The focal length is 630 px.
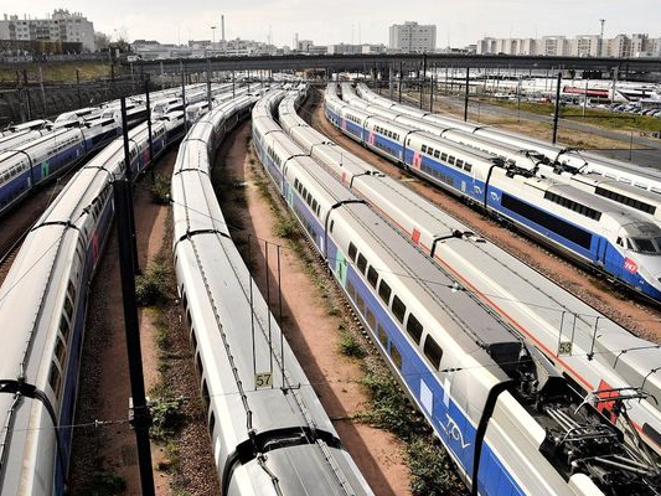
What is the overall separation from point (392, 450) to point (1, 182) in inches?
1261

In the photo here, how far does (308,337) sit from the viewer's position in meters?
24.7

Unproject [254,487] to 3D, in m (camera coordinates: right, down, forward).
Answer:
(-1.43, 4.54, 11.83)

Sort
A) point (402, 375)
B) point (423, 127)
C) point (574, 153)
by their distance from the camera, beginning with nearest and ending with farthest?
1. point (402, 375)
2. point (574, 153)
3. point (423, 127)

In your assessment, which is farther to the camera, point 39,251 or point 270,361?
point 39,251

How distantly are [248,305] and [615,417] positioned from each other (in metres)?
10.6

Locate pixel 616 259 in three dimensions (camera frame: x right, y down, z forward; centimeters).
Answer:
(1266, 52, 2776)

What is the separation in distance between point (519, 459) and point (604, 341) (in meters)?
6.57

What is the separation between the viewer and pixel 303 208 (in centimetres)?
3502

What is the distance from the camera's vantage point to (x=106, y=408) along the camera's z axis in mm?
19701

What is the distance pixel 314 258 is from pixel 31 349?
18.9 metres

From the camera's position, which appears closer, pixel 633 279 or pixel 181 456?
pixel 181 456

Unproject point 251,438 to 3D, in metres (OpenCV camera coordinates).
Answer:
(-1.66, 3.98, 13.07)

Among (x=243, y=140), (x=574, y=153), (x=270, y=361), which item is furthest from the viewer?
(x=243, y=140)

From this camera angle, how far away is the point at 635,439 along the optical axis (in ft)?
47.0

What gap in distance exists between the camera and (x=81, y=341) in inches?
864

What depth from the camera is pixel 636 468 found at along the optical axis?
11.8 meters

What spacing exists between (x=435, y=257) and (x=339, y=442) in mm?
13465

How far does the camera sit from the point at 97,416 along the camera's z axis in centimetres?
1931

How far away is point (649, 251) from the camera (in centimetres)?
2647

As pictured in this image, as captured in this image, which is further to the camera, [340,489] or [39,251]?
[39,251]

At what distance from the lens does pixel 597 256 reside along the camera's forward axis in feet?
95.4

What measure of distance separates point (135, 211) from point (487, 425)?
35516 millimetres
